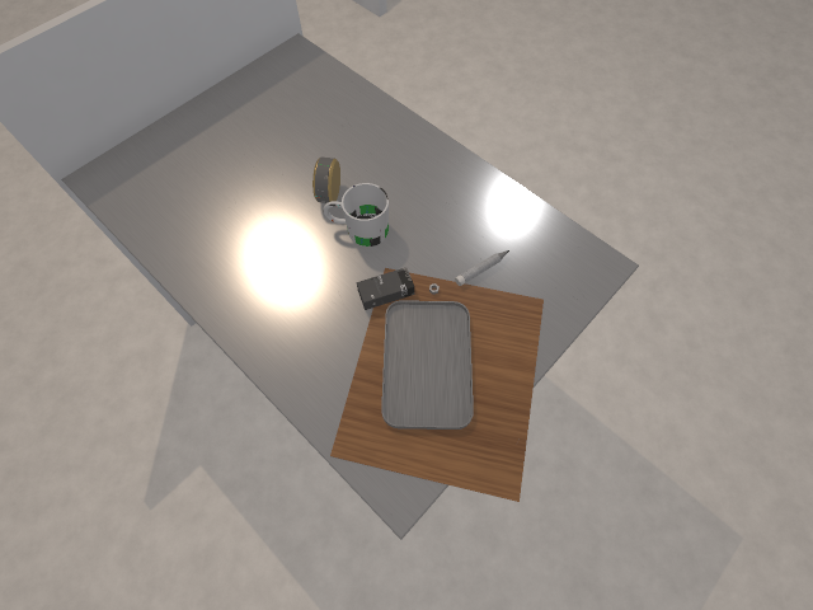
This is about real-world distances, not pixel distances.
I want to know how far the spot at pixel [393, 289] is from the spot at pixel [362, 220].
13.0 centimetres
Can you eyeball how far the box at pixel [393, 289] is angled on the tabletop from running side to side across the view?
20°
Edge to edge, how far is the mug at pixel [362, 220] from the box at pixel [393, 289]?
8.1 centimetres
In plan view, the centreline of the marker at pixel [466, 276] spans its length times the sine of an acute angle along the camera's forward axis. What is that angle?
34°
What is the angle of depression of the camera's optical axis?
63°
